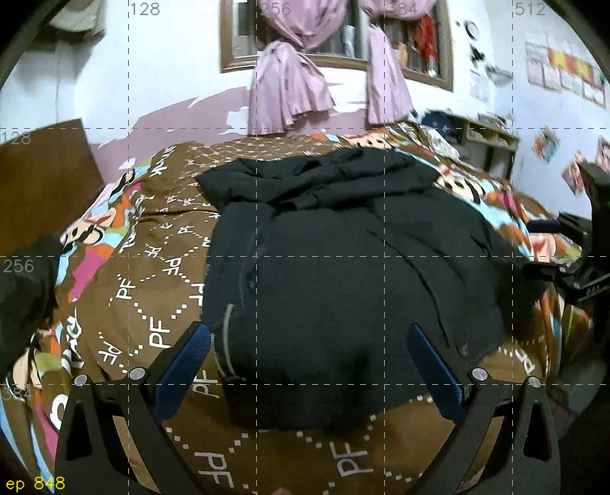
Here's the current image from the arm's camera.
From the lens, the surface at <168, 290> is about 236 millimeters away.
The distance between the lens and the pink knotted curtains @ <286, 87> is 996 millimeters.
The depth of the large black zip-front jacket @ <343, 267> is 197 millimeters.
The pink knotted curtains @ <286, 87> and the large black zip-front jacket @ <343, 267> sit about 1209 millimeters from each other.
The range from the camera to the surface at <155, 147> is 1011 millimeters.
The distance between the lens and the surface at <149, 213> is 451 millimeters.
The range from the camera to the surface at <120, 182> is 780 millimeters.
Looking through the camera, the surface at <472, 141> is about 1236 millimeters away.
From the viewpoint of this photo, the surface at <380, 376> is 143 millimeters away.
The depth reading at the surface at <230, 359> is 135 millimeters.
